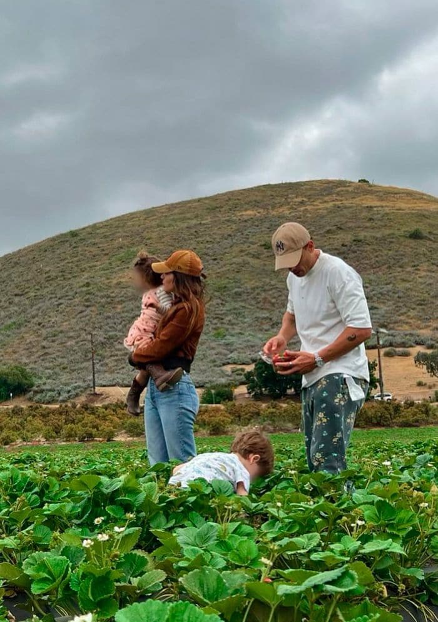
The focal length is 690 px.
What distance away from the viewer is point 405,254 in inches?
2053

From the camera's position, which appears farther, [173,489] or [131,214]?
[131,214]

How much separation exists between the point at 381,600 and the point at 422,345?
37046mm

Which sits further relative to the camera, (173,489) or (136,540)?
(173,489)

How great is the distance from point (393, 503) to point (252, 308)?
43578 mm

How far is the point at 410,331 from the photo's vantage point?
3972 cm

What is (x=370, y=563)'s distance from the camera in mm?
2152

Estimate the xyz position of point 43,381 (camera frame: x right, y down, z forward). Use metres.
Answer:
(-9.08, 3.64, 35.81)

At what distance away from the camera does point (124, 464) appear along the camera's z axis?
564 cm

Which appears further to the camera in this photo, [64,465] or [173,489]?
[64,465]

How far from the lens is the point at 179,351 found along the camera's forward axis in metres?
4.32

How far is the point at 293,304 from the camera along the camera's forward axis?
4.07 metres

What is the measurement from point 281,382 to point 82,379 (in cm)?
1207

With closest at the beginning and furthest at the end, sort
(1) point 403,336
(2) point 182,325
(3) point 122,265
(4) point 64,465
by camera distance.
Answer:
(2) point 182,325, (4) point 64,465, (1) point 403,336, (3) point 122,265

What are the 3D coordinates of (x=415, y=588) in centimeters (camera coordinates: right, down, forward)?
(61, 86, 215)

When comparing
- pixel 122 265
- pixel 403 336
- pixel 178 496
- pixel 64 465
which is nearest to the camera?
pixel 178 496

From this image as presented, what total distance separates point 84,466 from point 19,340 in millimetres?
40770

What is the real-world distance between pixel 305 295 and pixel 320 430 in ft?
2.47

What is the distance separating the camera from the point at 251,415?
2206 centimetres

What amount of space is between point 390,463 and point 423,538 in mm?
2437

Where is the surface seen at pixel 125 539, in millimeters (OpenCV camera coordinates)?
(-279, 681, 2068)

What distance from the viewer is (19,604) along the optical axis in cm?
195

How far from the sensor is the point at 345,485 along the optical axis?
3545 mm
